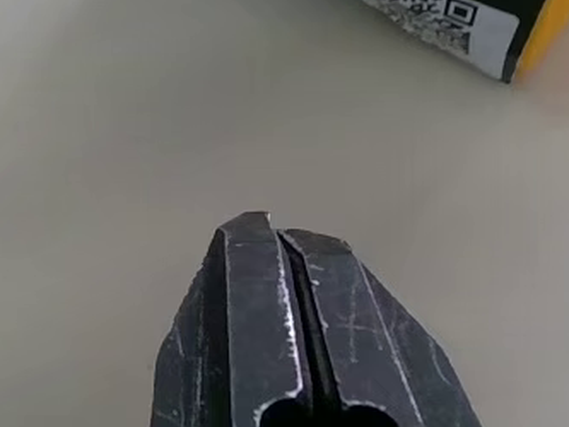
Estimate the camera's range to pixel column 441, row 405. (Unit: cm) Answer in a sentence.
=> From the viewpoint of this photo, pixel column 441, row 405 is 6.4 centimetres away.
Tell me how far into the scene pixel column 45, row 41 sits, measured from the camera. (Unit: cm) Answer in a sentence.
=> From where the picture was taken, pixel column 45, row 41 is about 16.3 centimetres away.
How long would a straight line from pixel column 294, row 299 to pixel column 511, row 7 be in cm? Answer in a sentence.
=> The actual distance between pixel column 294, row 299 and pixel column 511, row 7 is close to 7.1 centimetres.
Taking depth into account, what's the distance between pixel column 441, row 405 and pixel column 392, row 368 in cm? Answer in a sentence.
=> A straight line from pixel column 441, row 405 to pixel column 392, row 368 would be 0.6 centimetres long.
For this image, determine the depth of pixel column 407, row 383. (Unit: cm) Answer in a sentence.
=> The z-distance from the camera to pixel column 407, row 383 is 6.5 centimetres.
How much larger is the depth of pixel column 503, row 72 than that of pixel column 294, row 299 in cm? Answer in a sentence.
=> The difference in camera distance, pixel column 503, row 72 minus pixel column 294, row 299, is 5.6 centimetres.
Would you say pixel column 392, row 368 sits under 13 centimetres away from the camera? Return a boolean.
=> True
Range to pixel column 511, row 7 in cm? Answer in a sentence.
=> Pixel column 511, row 7 appears at a camera distance of 11.4 centimetres.
